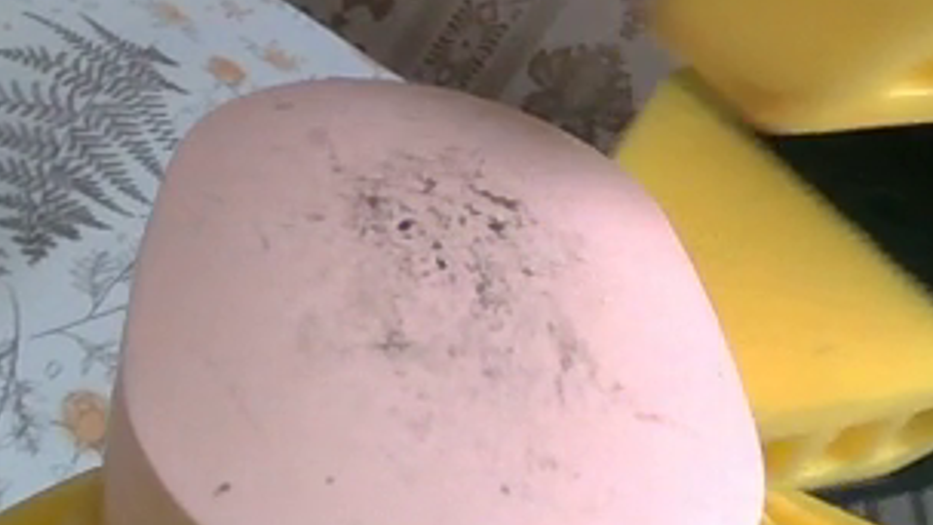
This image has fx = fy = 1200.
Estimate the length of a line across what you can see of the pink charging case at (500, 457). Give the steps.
Actual size ≈ 3.9 cm
Endpoints: (105, 457), (759, 457)
Apparent size = 759 − 105 = 654 px
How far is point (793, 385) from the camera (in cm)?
12.7
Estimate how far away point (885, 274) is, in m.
0.14
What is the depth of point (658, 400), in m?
0.07
